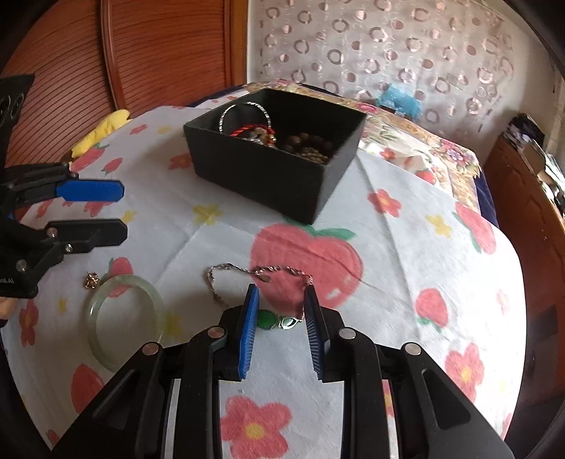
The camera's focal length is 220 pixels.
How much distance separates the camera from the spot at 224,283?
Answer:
5.3 in
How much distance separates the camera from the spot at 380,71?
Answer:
50.1 in
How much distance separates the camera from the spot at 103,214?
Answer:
6.5 in
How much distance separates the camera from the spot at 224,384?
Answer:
3.9 in
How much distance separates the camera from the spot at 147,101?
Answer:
26.1 in
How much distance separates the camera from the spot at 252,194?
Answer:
6.8 in
